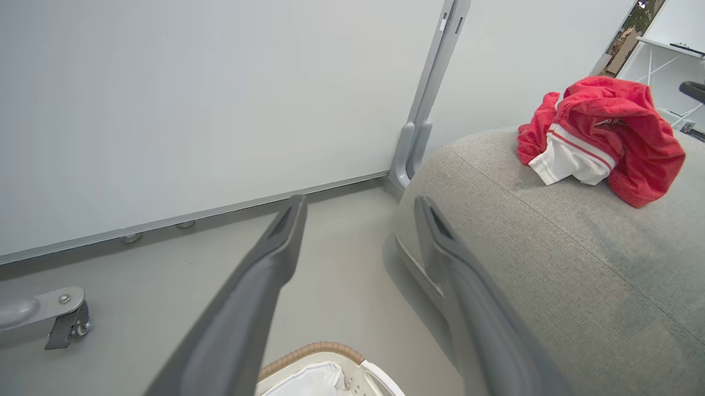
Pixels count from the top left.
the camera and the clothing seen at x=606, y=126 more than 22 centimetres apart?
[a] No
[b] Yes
[b] Yes
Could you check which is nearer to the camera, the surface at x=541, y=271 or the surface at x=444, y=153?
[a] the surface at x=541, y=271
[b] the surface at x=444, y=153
[a] the surface at x=541, y=271
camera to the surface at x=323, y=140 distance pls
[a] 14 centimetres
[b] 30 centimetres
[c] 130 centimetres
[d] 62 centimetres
[d] 62 centimetres
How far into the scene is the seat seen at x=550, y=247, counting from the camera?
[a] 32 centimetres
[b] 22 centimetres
[a] 32 centimetres
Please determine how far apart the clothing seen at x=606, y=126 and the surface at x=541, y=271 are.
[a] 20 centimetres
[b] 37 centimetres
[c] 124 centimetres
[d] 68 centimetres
[a] 20 centimetres
